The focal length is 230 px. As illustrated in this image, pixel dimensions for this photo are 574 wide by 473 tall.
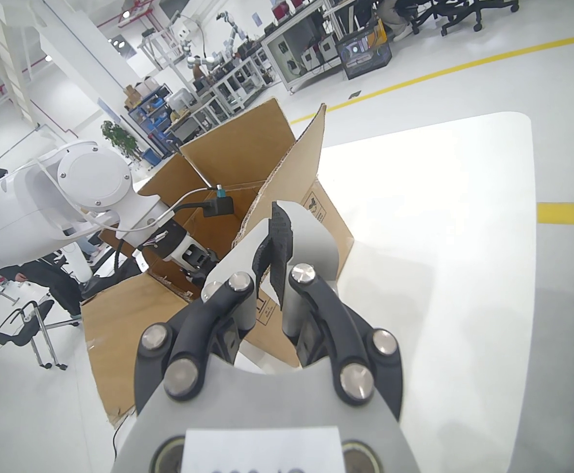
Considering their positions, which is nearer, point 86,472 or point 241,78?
point 86,472

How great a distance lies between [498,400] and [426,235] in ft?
0.74

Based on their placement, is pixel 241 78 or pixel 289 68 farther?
pixel 241 78

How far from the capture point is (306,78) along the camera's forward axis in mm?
3610

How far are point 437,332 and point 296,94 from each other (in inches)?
172.15

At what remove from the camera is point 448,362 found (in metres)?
0.27

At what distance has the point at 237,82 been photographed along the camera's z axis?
508.0cm

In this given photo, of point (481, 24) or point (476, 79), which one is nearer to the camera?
point (476, 79)

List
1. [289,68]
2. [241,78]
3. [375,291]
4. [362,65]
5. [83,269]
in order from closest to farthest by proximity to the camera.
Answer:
[375,291] < [83,269] < [362,65] < [289,68] < [241,78]

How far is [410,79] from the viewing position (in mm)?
2149

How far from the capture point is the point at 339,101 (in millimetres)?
2685

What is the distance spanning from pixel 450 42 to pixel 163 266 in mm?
3304

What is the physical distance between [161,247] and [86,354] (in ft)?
8.37

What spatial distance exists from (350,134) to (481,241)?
6.521 feet

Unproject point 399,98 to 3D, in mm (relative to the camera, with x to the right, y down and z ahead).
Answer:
(1003, -1228, 2031)

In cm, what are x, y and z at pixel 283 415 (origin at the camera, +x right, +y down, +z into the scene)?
(-0.1, 4.2, 5.4)

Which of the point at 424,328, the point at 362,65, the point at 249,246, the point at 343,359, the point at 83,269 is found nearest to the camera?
the point at 343,359

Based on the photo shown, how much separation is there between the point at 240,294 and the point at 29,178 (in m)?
0.32

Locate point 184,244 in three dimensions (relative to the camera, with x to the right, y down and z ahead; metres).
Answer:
(-0.156, 0.015, 0.340)

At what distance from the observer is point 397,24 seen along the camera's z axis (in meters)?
2.74

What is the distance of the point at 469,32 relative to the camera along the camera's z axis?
6.967 ft

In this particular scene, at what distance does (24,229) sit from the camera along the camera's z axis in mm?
229

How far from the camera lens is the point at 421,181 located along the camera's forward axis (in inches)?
17.86
